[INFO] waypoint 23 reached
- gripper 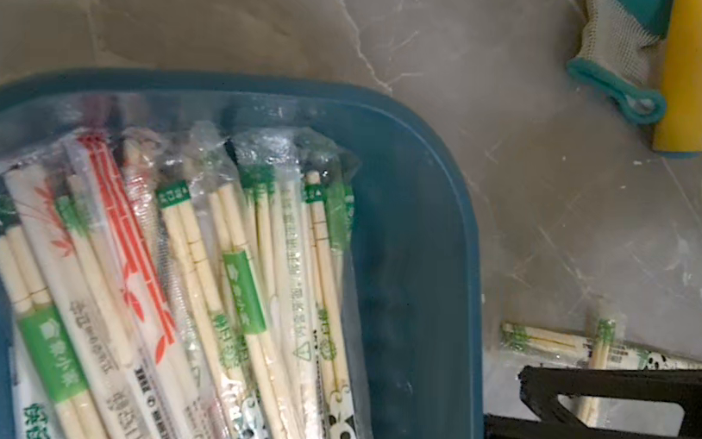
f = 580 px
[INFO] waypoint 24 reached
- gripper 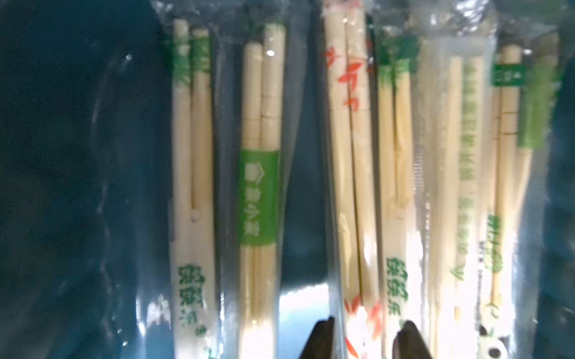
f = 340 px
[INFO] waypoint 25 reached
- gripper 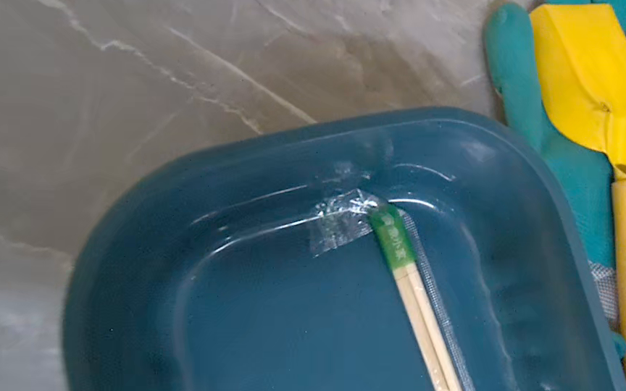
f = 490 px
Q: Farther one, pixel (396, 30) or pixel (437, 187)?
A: pixel (396, 30)
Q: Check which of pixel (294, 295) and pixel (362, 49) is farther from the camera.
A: pixel (362, 49)
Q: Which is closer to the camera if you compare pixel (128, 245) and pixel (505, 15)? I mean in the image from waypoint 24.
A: pixel (505, 15)
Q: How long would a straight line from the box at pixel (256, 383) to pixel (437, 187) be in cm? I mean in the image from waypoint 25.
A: 10.9
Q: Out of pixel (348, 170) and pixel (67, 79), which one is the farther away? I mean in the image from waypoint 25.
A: pixel (67, 79)
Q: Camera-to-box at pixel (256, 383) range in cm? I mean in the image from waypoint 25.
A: 20.2
